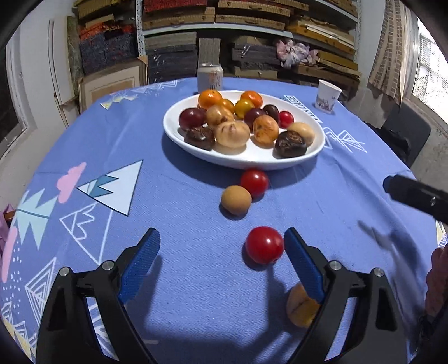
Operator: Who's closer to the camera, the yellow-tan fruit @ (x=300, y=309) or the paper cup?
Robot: I'd say the yellow-tan fruit.
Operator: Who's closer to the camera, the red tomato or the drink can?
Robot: I'd say the red tomato.
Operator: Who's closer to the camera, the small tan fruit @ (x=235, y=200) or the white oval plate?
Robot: I'd say the small tan fruit.
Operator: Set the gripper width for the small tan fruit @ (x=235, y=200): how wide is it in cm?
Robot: Probably around 2.9 cm.
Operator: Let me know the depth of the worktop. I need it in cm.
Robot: That's 16.6 cm.
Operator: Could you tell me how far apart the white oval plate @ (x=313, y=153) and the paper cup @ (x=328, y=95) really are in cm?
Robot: 32.4 cm or so.
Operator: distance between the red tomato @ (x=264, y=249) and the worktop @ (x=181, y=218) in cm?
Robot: Straight line: 8.6 cm.
